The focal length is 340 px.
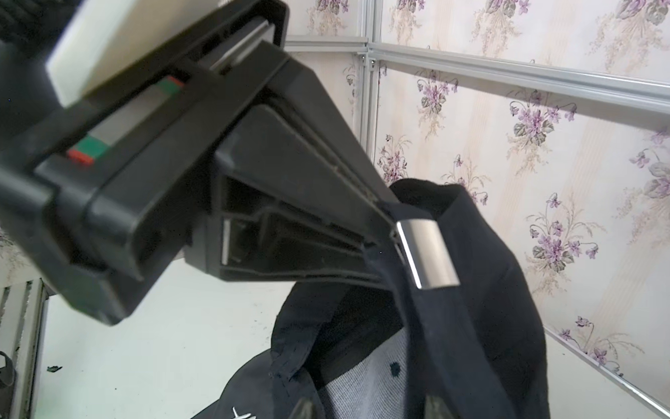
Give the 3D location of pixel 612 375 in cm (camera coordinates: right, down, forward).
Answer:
(45.7, 25.5, 50.6)

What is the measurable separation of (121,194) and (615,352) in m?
0.70

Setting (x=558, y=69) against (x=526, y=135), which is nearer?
(x=558, y=69)

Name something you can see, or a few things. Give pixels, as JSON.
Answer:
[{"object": "navy fabric strap", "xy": [422, 341]}]

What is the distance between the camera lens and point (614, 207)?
0.48 m

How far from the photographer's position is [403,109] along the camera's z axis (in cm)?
81.6

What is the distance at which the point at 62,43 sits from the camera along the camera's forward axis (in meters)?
0.08

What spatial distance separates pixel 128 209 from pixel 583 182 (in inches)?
24.64

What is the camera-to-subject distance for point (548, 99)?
0.53 metres

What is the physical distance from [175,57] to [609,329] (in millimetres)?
684

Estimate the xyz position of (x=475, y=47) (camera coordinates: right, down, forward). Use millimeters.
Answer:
(267, -283, 622)

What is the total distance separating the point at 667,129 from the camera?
412 mm

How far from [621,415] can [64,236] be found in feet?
2.10

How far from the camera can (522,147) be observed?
0.59 meters

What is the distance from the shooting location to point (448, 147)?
727mm

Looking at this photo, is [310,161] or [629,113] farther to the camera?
[629,113]

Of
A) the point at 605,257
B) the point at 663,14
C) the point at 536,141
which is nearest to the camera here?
the point at 663,14

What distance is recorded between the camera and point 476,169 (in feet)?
2.23
